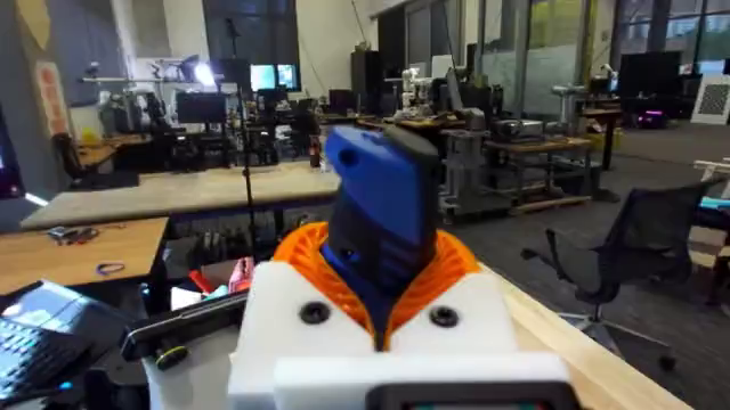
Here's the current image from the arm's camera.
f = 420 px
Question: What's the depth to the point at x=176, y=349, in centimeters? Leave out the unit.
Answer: 25.2

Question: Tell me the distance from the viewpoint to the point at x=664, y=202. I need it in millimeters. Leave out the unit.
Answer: 1507

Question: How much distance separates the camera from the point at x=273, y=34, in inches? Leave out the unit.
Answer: 225.7

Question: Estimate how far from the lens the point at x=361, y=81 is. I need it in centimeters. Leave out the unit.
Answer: 569.9

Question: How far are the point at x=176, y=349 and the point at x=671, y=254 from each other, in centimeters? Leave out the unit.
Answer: 203.6

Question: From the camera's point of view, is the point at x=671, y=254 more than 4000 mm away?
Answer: No

